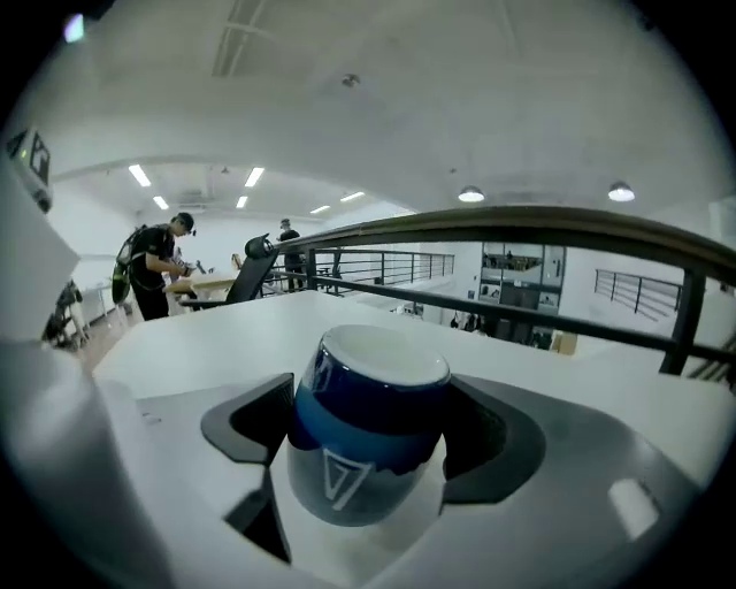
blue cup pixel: x=368, y=427
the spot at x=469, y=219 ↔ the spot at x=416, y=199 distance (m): 4.3
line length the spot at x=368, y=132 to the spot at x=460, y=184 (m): 3.0
